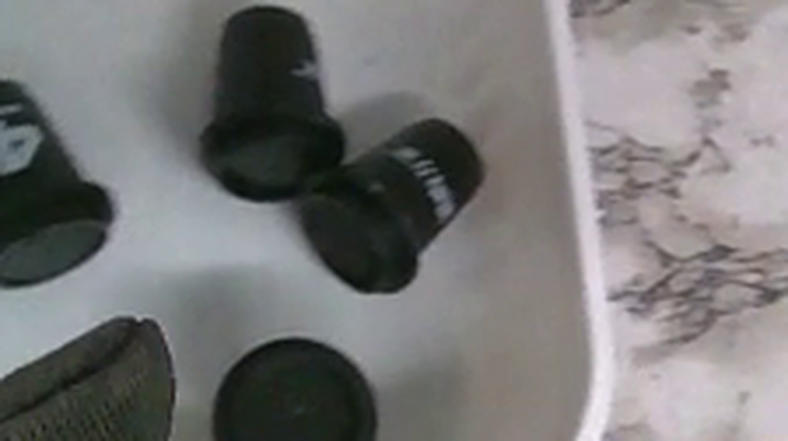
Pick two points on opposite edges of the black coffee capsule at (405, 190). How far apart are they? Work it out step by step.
True size ≈ 4.8 cm
Endpoints: (330, 266), (463, 133)
Size in pixels = √((463 − 330)² + (266 − 133)²) = 188 px
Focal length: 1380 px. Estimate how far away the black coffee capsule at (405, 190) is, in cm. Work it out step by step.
Distance from the camera = focal length × true size ÷ size in pixels = 1380 × 4.8 ÷ 188 = 35.2 cm
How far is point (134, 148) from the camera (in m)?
0.347
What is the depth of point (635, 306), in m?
0.384
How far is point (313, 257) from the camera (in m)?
0.352
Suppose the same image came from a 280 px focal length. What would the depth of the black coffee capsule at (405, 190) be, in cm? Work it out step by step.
Distance from the camera = focal length × true size ÷ size in pixels = 280 × 4.8 ÷ 188 = 7.1 cm
